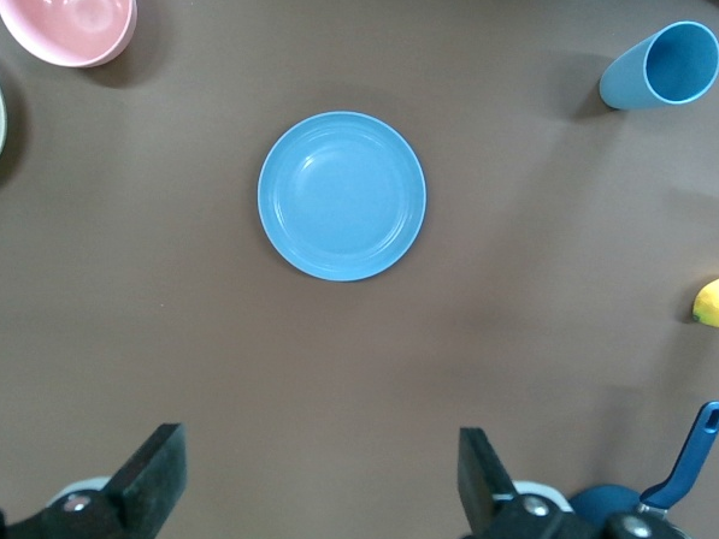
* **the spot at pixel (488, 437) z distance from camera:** 639mm
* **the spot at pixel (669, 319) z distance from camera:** 621mm
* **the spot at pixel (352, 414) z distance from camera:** 625mm
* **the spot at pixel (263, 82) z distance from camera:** 549mm
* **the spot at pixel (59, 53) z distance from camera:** 502mm
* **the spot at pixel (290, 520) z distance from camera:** 649mm
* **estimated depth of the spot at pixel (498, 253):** 596mm
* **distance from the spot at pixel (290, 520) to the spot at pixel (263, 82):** 583mm
